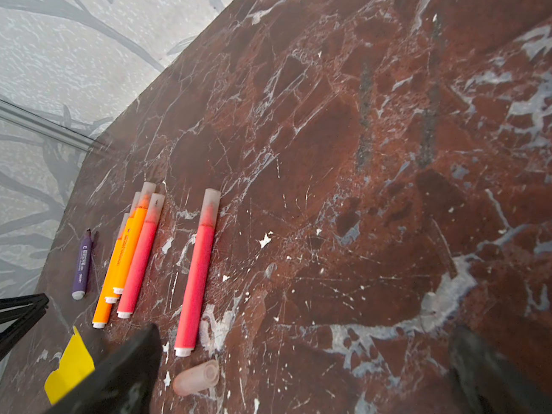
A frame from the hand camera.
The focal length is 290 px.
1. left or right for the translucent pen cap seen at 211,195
Left.
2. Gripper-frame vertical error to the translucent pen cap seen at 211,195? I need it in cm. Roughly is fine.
Down: 6 centimeters.
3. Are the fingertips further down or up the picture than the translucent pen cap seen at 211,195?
Down.
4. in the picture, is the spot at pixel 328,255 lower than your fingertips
Nope.
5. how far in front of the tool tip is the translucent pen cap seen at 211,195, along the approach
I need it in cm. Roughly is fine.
About 18 centimeters.
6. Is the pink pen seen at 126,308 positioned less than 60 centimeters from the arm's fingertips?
Yep.
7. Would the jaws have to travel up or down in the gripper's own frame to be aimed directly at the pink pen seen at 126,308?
Down.
